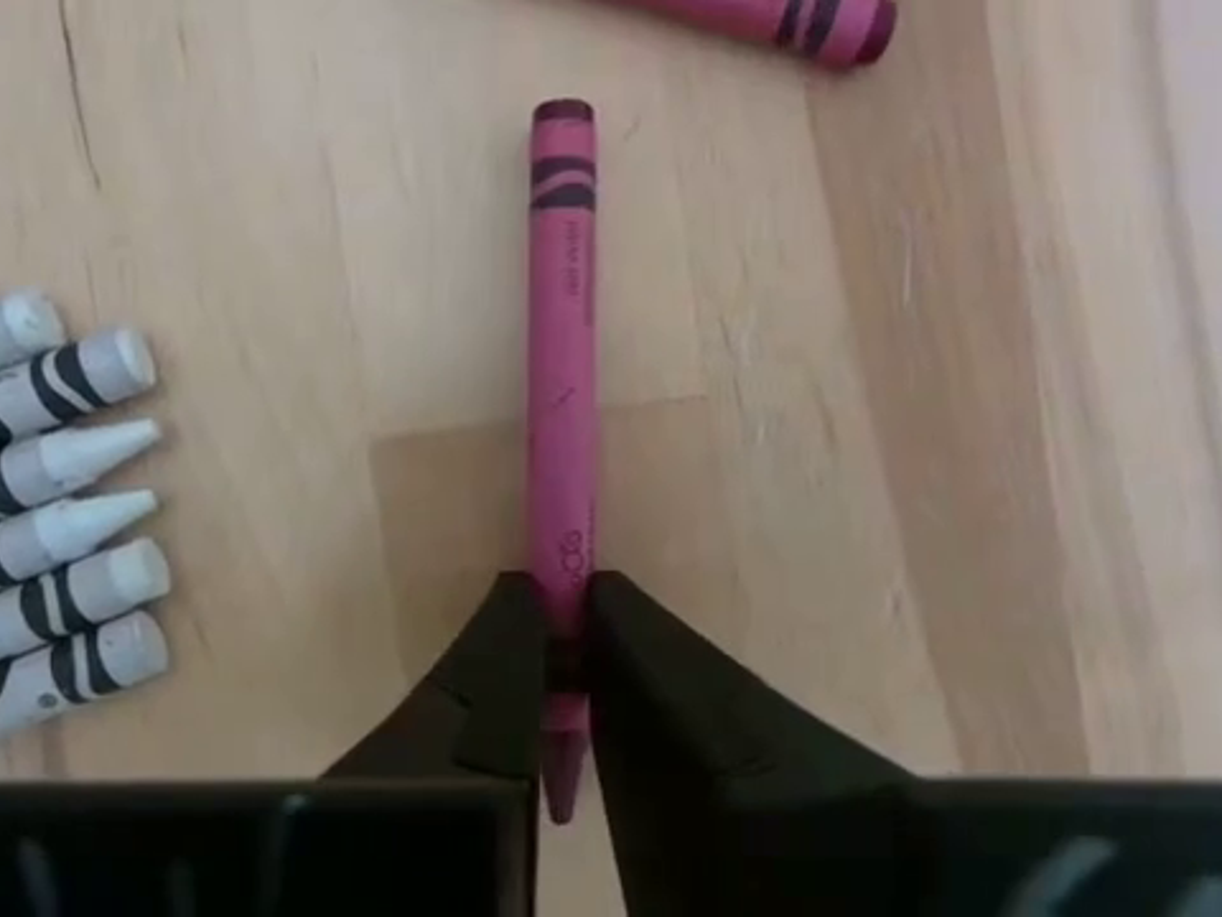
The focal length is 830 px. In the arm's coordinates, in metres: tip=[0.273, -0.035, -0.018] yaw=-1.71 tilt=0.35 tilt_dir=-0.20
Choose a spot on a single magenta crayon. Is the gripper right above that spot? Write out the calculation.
Single magenta crayon: at (561, 383)
Going straight down, the gripper lands at: (575, 603)
Gap right in the picture: about -0.004 m
Gap up in the picture: about 0.028 m
Picture right, in the arm's axes = (cos(yaw), sin(yaw)) = (cos(-1.71), sin(-1.71)) = (-0.139, -0.990)
Picture up, in the arm's axes = (-sin(yaw), cos(yaw)) = (0.990, -0.139)
Move = gap right * picture right + gap up * picture up = -0.004 * (-0.139, -0.990) + 0.028 * (0.990, -0.139) = (0.028, 0.000) m
New position = tip + move = (0.273, -0.035) + (0.028, 0.000) = (0.301, -0.035) m
Distance to move = sqrt(0.028^2 + 0.000^2) = 0.028 m
Lined up (within 0.02 m)? 0.028 >= 0.02, so no
